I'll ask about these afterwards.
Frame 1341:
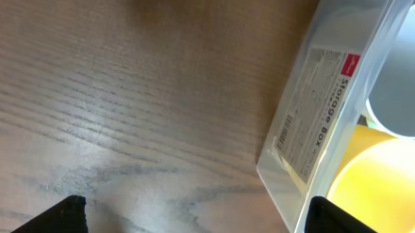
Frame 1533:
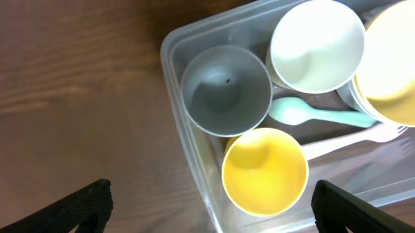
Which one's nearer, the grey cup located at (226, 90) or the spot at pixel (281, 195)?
The spot at pixel (281, 195)

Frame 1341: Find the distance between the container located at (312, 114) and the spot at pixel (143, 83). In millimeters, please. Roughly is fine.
120 mm

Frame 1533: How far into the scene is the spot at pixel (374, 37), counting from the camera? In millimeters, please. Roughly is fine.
190 mm

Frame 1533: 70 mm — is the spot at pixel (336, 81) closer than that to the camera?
Nope

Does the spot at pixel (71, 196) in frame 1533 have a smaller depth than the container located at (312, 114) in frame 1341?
Yep

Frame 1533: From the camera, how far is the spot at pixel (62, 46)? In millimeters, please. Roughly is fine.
259 mm

